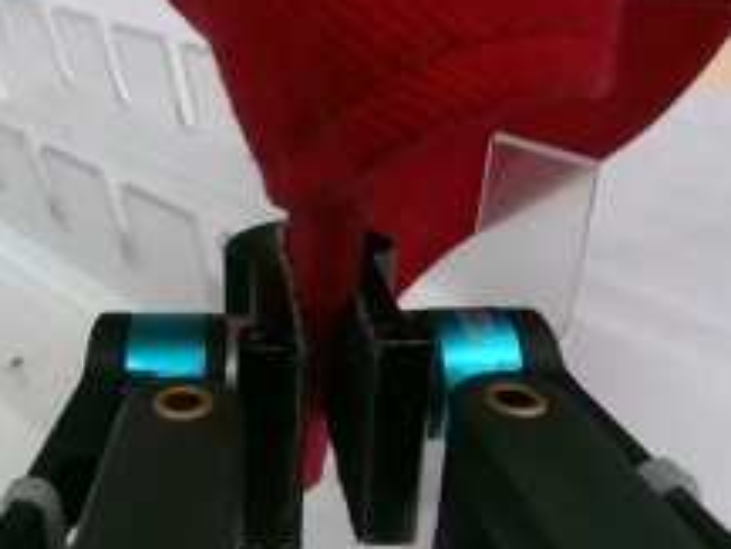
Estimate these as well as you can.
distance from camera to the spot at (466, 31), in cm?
6.9 cm.
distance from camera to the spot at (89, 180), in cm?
20.2 cm.
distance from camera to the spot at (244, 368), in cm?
8.1 cm.
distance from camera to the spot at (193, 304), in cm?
21.5 cm.
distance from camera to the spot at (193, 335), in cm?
8.6 cm.
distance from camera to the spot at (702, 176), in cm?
27.7 cm.
